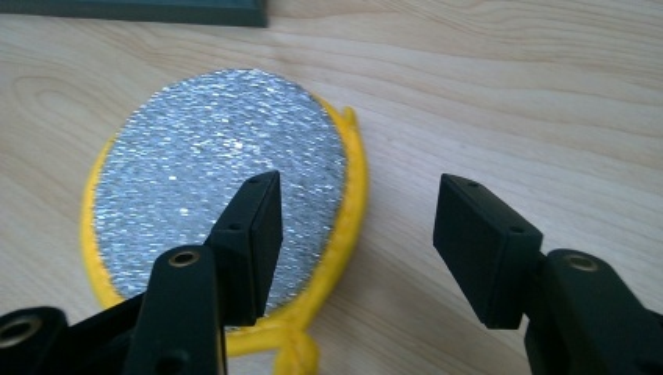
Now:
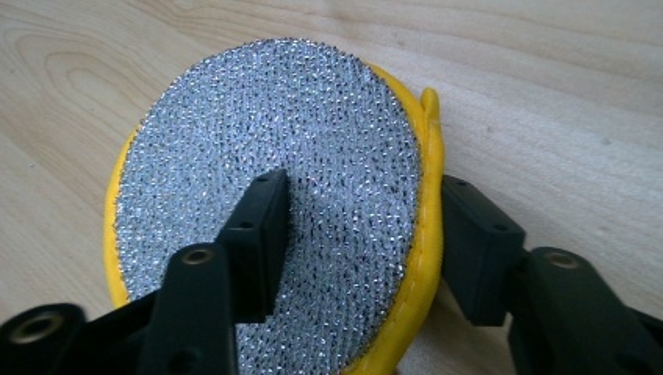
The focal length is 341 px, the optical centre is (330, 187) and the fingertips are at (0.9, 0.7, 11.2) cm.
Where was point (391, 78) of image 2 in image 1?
[322, 99]
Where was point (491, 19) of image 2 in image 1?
[389, 66]
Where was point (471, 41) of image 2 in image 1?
[375, 80]
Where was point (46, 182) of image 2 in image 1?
[6, 187]
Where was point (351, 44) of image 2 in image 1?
[290, 79]
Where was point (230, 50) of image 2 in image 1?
[200, 75]
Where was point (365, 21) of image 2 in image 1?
[300, 63]
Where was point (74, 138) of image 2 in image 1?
[40, 148]
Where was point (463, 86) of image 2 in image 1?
[370, 109]
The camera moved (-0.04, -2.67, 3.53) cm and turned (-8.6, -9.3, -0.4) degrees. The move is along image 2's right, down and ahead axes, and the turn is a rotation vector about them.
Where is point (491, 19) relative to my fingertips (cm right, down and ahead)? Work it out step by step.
Same point in image 1: (389, 66)
Lens distortion: small
Without the rotation = (389, 66) rotated by (8.6, 9.3, 0.4) degrees = (456, -2)
Parallax in x = 456 - 491 = -35 px
Pixels from centre = 456 - 330 = 126 px
Depth = (focal length * move right - pixels from centre * move ahead) / parallax = (341 * (-0.04) - 126 * 3.53) / (-35) = (-13.64 - 444.78) / (-35) = -458.42 / (-35) = 13.1 cm
Right of the camera = (x - centre x) * depth / focal length = (491 - 330) * 13.1 / 341 = 6.2 cm
Down from the camera = (y - centre y) * depth / focal length = (19 - 187) * 13.1 / 341 = -6.5 cm
From the fingertips = (right, down, depth) - fingertips = (6.2, -6.5, 13.1) - (0.9, 0.7, 11.2) = (5.3, -7.2, 1.9) cm
Between the fingers? no
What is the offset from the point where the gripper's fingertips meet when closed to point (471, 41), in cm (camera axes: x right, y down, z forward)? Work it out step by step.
Same point in image 1: (375, 80)
Lens distortion: small
Without the rotation = (375, 80) rotated by (8.6, 9.3, 0.4) degrees = (439, 16)
Parallax in x = 439 - 471 = -32 px
Pixels from centre = 439 - 330 = 109 px
Depth = (focal length * move right - pixels from centre * move ahead) / parallax = (341 * (-0.04) - 109 * 3.53) / (-32) = (-13.64 - 384.77) / (-32) = -398.41 / (-32) = 12.5 cm
Right of the camera = (x - centre x) * depth / focal length = (471 - 330) * 12.5 / 341 = 5.2 cm
Down from the camera = (y - centre y) * depth / focal length = (41 - 187) * 12.5 / 341 = -5.4 cm
From the fingertips = (right, down, depth) - fingertips = (5.2, -5.4, 12.5) - (0.9, 0.7, 11.2) = (4.3, -6.1, 1.3) cm
Between the fingers? no
